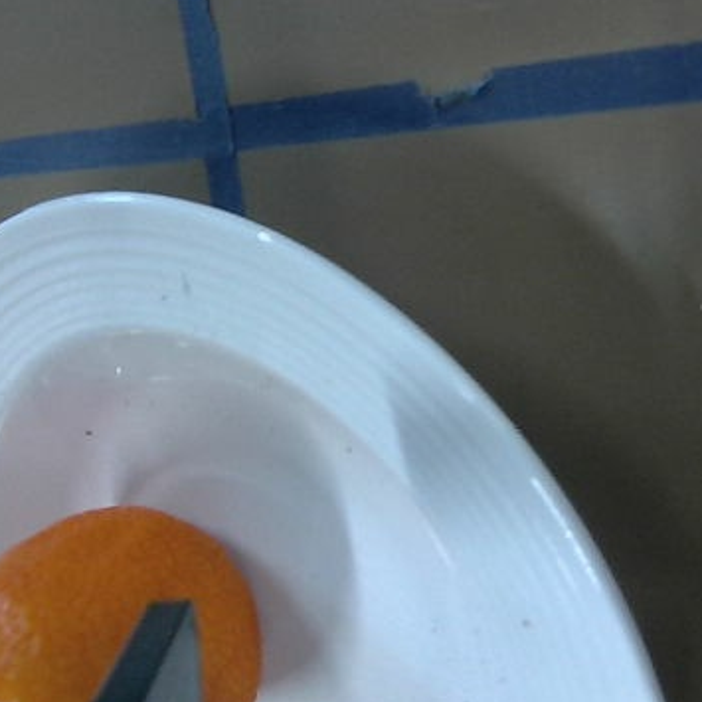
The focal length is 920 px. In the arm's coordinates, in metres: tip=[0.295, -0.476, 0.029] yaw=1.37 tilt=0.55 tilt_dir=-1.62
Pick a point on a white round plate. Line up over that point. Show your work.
White round plate: at (125, 345)
Going straight down, the gripper lands at: (480, 606)
Error right in the picture ≈ -0.089 m
Error up in the picture ≈ 0.037 m
Picture right, in the arm's axes = (cos(yaw), sin(yaw)) = (cos(1.37), sin(1.37)) = (0.199, 0.980)
Picture up, in the arm's axes = (-sin(yaw), cos(yaw)) = (-0.980, 0.199)
Move = error right × picture right + error up × picture up = -0.089 × (0.199, 0.980) + 0.037 × (-0.980, 0.199) = (-0.054, -0.080) m
New position = tip + move = (0.295, -0.476) + (-0.054, -0.080) = (0.241, -0.556) m
Length of the move = √((-0.054)² + (-0.080)²) = 0.097 m
Lined up before moving (within 0.02 m)? 0.097 ≥ 0.02, so no
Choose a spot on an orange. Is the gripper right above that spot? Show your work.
Orange: at (28, 639)
Going straight down, the gripper lands at: (480, 606)
Error right in the picture ≈ -0.090 m
Error up in the picture ≈ -0.018 m
Picture right, in the arm's axes = (cos(yaw), sin(yaw)) = (cos(1.37), sin(1.37)) = (0.199, 0.980)
Picture up, in the arm's axes = (-sin(yaw), cos(yaw)) = (-0.980, 0.199)
Move = error right × picture right + error up × picture up = -0.090 × (0.199, 0.980) + (-0.018) × (-0.980, 0.199) = (0.000, -0.092) m
New position = tip + move = (0.295, -0.476) + (0.000, -0.092) = (0.295, -0.568) m
Length of the move = √(0.000² + (-0.092)²) = 0.092 m
Lined up (within 0.02 m)? 0.092 ≥ 0.02, so no
